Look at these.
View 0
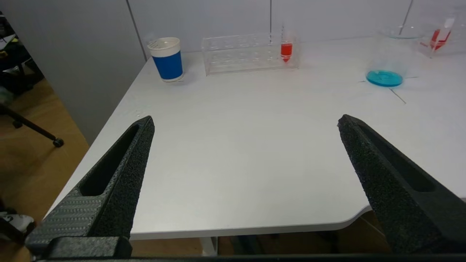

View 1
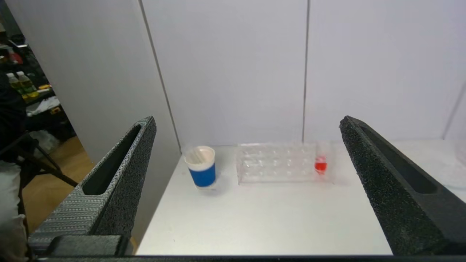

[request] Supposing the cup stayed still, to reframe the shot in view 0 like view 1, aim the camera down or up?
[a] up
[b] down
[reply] a
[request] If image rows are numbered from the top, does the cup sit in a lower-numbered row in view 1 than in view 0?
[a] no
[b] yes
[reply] a
